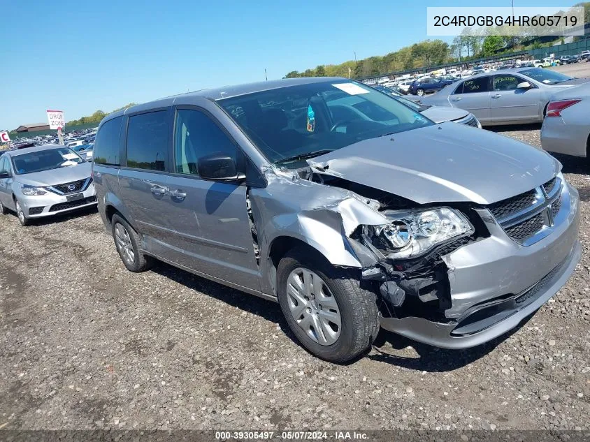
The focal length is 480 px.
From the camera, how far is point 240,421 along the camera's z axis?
2.89 meters

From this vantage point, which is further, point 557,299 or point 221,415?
point 557,299

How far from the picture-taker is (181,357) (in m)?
3.75

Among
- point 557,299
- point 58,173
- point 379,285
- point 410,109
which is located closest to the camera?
point 379,285

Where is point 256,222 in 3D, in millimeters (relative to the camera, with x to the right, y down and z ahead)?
(-270, 10, 3375)

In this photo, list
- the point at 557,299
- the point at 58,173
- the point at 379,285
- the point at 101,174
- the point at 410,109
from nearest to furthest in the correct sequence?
the point at 379,285 < the point at 557,299 < the point at 410,109 < the point at 101,174 < the point at 58,173

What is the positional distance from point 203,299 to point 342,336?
217 centimetres

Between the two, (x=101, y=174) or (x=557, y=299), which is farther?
(x=101, y=174)

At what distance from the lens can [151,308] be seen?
4.81 meters

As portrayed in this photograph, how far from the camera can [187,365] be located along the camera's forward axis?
3628mm

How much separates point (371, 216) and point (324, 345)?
102 centimetres

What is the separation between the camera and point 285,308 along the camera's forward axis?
3.38 m

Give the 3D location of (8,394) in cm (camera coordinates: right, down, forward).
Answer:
(-219, 133, 365)

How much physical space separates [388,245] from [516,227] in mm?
762

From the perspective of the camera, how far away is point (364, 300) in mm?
2842

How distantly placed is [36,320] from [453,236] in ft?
14.6

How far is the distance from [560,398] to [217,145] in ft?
9.17

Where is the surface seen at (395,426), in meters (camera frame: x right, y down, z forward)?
(0.55, 1.14, 2.63)

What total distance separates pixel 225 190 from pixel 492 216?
1.88 metres

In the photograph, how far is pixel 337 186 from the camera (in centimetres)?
305

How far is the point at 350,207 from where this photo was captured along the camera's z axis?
275 centimetres

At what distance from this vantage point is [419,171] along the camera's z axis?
288 cm
